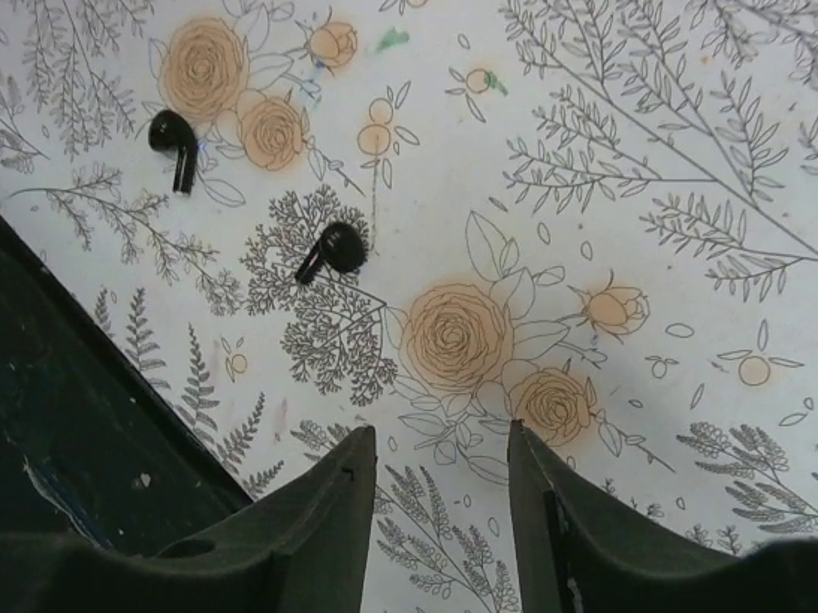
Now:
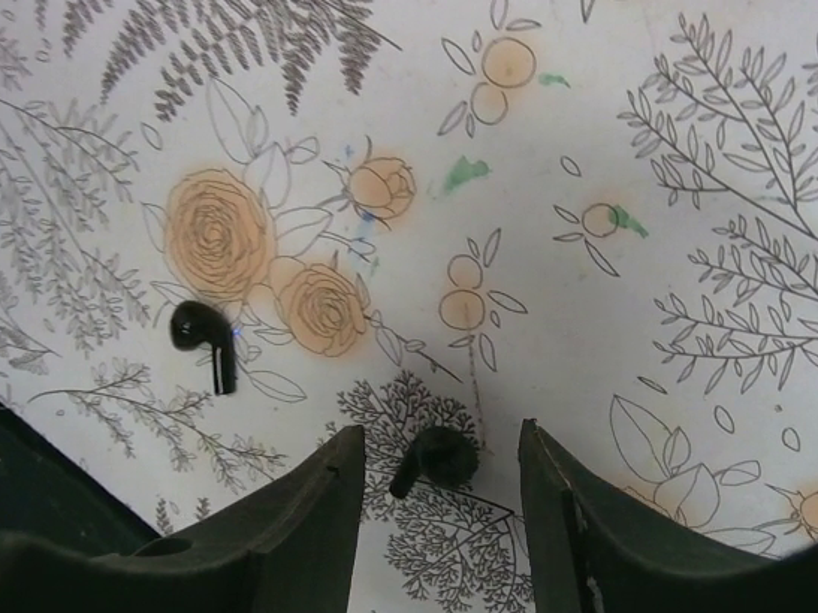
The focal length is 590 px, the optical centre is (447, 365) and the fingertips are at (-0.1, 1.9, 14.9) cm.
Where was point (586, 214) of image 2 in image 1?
[470, 76]
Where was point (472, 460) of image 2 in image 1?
[361, 254]
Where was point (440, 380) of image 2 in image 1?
[349, 193]
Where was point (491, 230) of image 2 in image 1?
[404, 82]
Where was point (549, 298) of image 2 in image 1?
[436, 134]
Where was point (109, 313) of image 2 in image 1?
[101, 124]
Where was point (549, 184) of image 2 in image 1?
[448, 52]
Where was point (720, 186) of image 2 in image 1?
[557, 64]
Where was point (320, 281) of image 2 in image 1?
[275, 111]
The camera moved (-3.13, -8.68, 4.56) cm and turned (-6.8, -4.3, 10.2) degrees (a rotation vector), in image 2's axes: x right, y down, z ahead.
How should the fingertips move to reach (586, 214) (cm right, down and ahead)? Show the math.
Match in image 1: (470, 76)
Lens distortion: small
Without the rotation = (470, 76) rotated by (6.8, 4.3, -10.2) degrees = (456, -21)
Shift in y = -21 - 214 = -235 px
Pixels from centre = -21 - 365 = -386 px
Depth = (focal length * move down - pixels from centre * move ahead) / shift = (590 * (-8.68) - (-386) * 4.56) / (-235) = (-5121.2 - (-1760.16)) / (-235) = -3361.04 / (-235) = 14.3 cm
Right of the camera = (x - centre x) * depth / focal length = (586 - 447) * 14.3 / 590 = 3.4 cm
Down from the camera = (y - centre y) * depth / focal length = (214 - 365) * 14.3 / 590 = -3.7 cm
Offset = (right, down, depth) - fingertips = (3.4, -3.7, 14.3) - (-0.1, 1.9, 14.9) = (3.5, -5.6, -0.6) cm
Between the fingers? no
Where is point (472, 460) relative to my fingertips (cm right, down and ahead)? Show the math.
Match in image 1: (361, 254)
Lens distortion: small
Without the rotation = (361, 254) rotated by (6.8, 4.3, -10.2) degrees = (379, 195)
Shift in y = 195 - 460 = -265 px
Pixels from centre = 195 - 365 = -170 px
Depth = (focal length * move down - pixels from centre * move ahead) / shift = (590 * (-8.68) - (-170) * 4.56) / (-265) = (-5121.2 - (-775.2)) / (-265) = -4346 / (-265) = 16.4 cm
Right of the camera = (x - centre x) * depth / focal length = (472 - 447) * 16.4 / 590 = 0.7 cm
Down from the camera = (y - centre y) * depth / focal length = (460 - 365) * 16.4 / 590 = 2.6 cm
Offset = (right, down, depth) - fingertips = (0.7, 2.6, 16.4) - (-0.1, 1.9, 14.9) = (0.8, 0.7, 1.5) cm
Between the fingers? maybe
